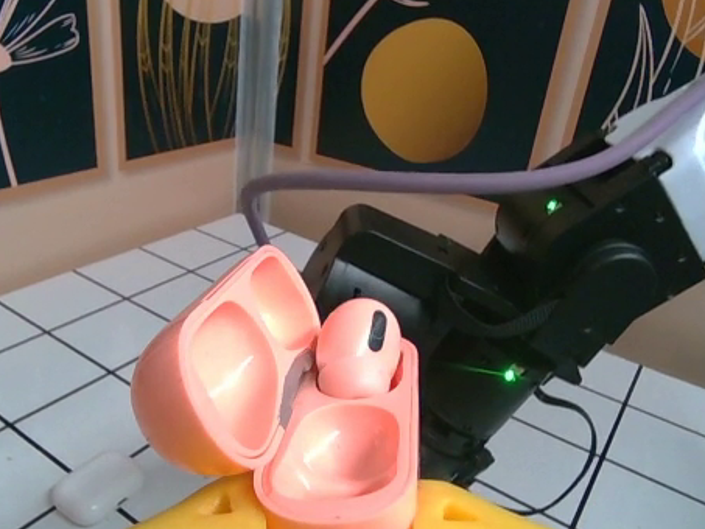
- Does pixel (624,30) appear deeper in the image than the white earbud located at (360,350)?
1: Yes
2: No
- 1
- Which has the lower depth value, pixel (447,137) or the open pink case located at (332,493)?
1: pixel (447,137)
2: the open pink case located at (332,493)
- 2
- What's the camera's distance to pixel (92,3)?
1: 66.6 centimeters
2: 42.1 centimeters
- 1
